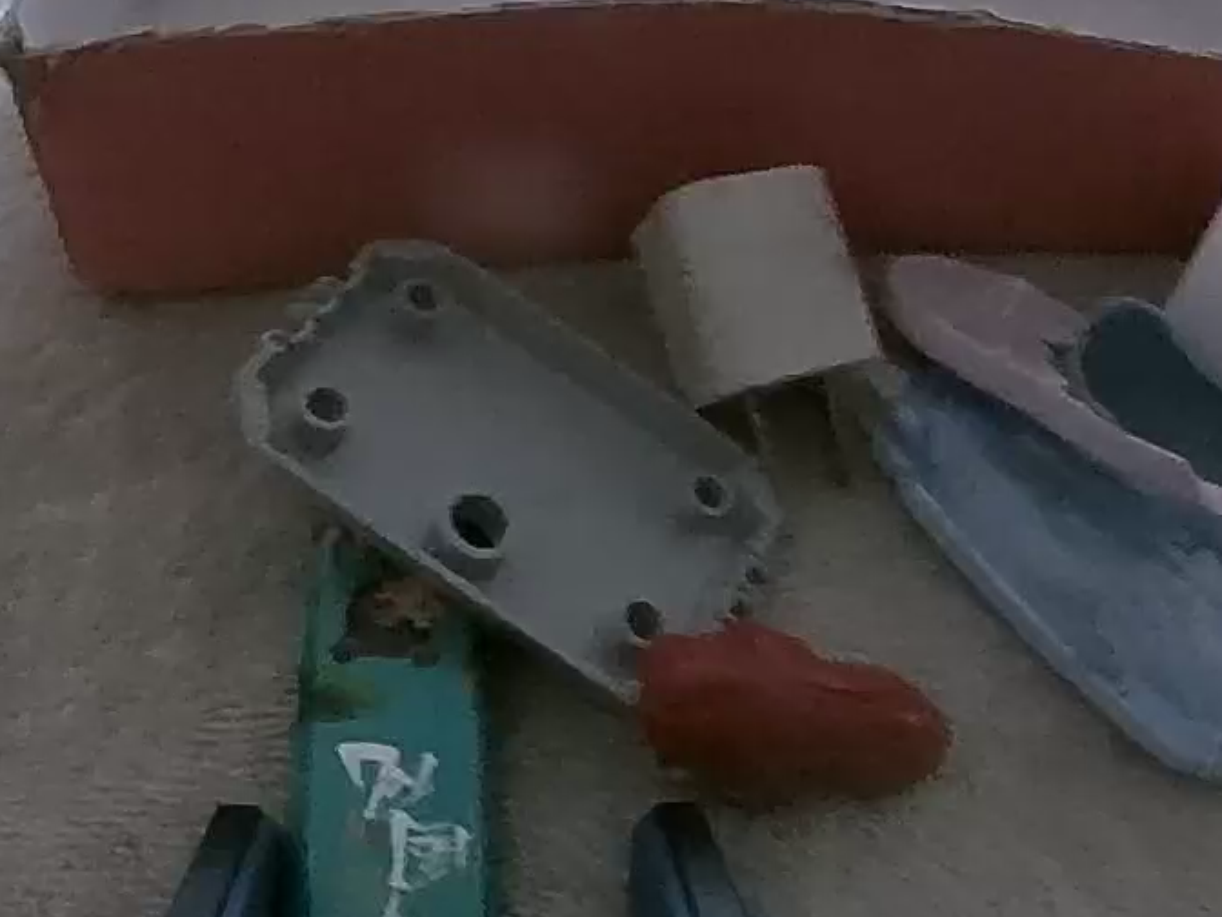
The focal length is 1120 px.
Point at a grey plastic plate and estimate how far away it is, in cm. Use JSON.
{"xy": [519, 455], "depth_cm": 14.1}
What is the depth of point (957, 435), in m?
0.144
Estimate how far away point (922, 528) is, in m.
0.149
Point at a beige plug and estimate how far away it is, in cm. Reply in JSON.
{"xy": [764, 301], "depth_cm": 14.2}
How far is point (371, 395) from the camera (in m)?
0.137
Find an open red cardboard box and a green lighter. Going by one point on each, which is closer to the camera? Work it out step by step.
Open red cardboard box: at (737, 146), depth ~ 15.6 cm
Green lighter: at (400, 837), depth ~ 11.5 cm
Depths: 11.5 < 15.6
Closer: green lighter
